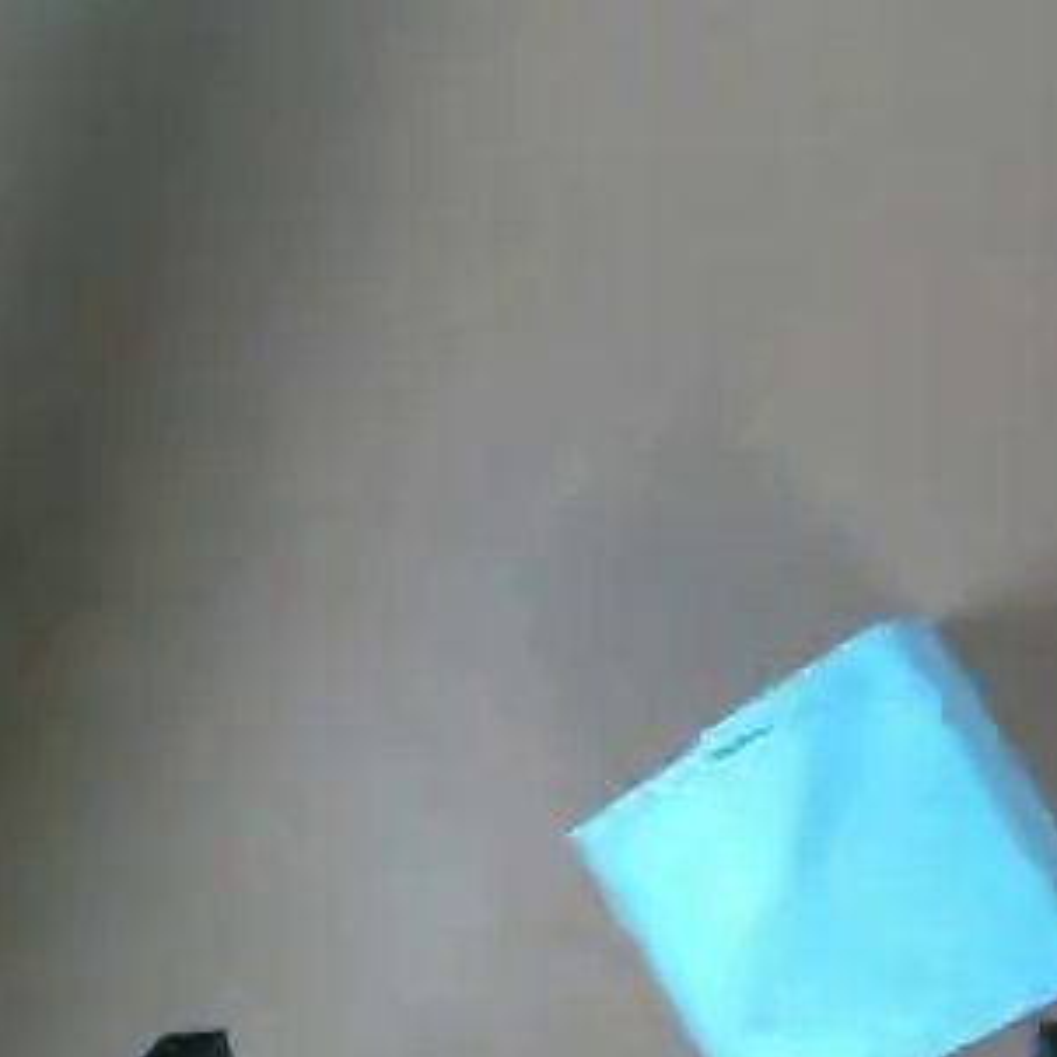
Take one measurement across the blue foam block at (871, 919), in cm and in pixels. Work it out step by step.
Actual size ≈ 6.0 cm
Edge pixels: (741, 709), (955, 1054)
Size in the image = √((955 − 741)² + (1054 − 709)²) = 406 px
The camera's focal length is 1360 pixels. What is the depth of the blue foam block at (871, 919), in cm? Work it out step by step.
Depth = focal length × actual size / size in the image = 1360 × 6.0 / 406 = 20.1 cm
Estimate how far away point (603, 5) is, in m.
0.28
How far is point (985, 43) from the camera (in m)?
0.26
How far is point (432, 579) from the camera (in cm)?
29.0
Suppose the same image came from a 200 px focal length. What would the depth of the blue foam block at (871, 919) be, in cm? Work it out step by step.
Depth = focal length × actual size / size in the image = 200 × 6.0 / 406 = 3.0 cm
